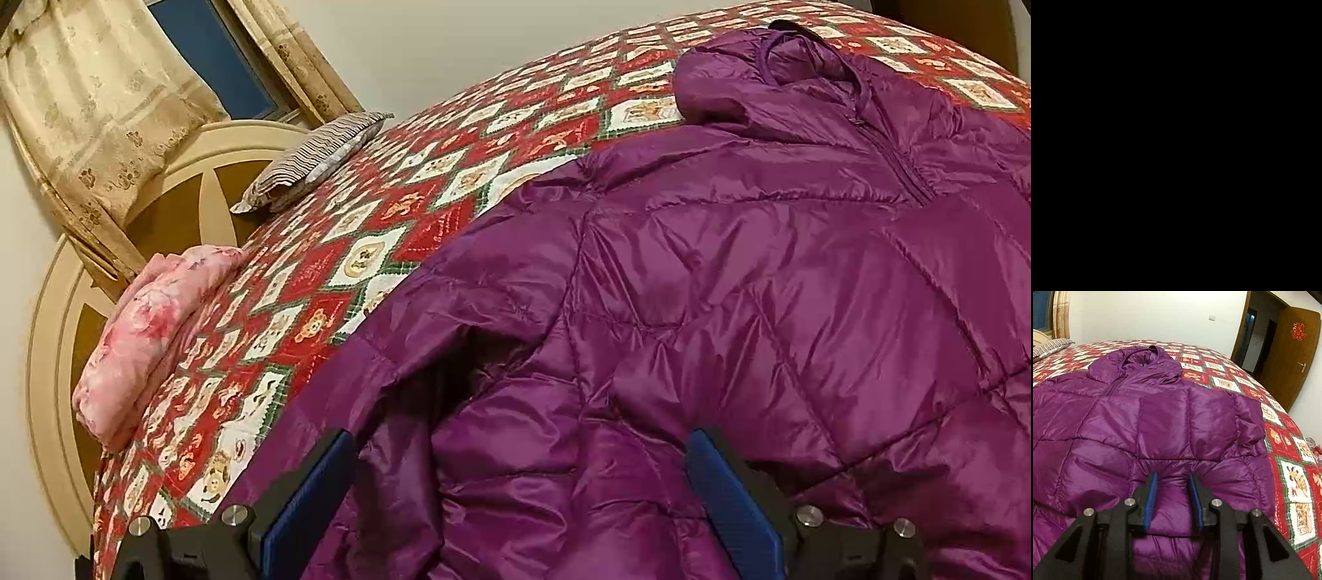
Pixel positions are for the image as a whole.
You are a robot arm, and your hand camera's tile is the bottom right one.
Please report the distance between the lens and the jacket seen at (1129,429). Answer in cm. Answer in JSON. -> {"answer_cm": 12.2}
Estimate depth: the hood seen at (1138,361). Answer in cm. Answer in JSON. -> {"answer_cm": 29.9}
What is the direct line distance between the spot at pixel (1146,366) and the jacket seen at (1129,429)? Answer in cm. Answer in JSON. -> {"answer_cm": 20.6}
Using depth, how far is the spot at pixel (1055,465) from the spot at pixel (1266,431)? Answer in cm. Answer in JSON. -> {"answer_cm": 29.9}
